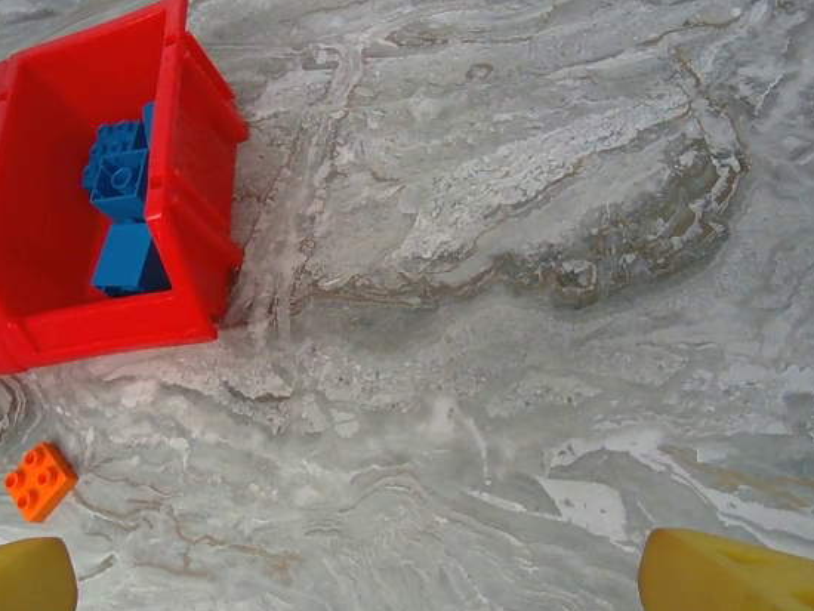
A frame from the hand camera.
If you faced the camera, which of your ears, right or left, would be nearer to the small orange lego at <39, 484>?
right
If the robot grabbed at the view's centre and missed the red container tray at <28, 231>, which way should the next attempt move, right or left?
left
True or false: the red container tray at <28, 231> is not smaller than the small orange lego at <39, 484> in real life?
true
